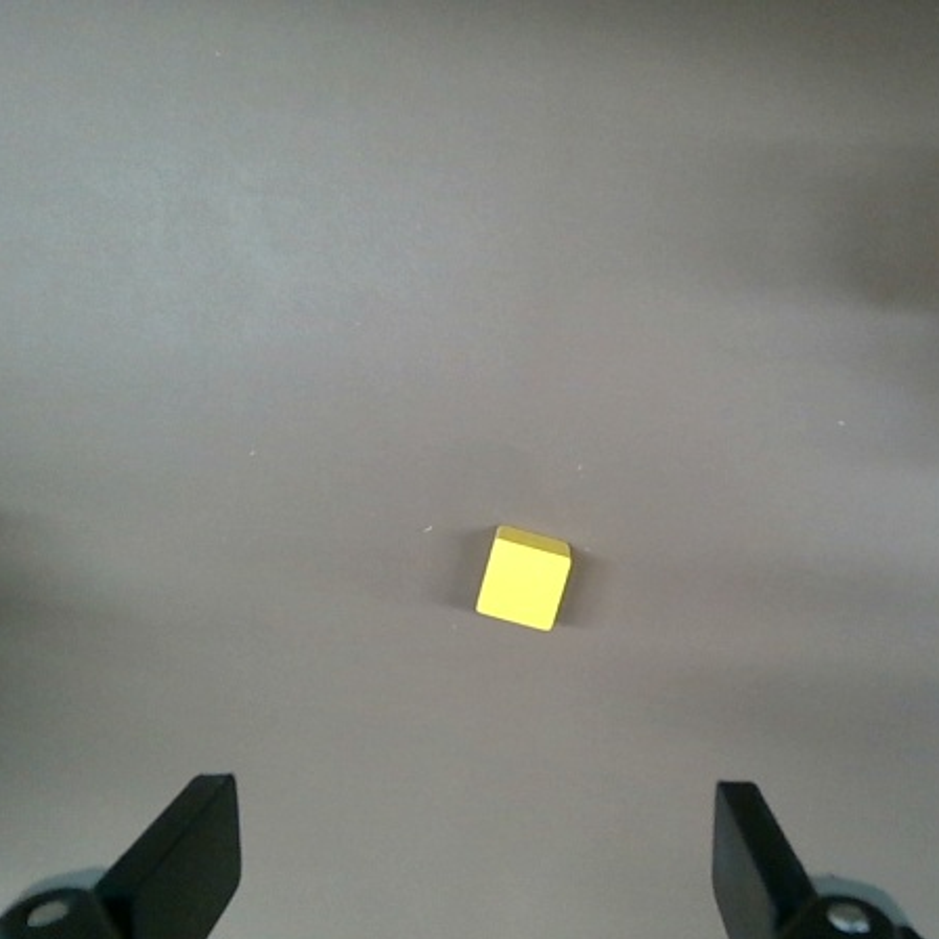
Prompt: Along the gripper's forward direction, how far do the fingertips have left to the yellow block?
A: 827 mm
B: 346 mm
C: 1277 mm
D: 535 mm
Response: B: 346 mm

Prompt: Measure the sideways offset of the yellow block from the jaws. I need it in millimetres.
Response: Right by 9 mm

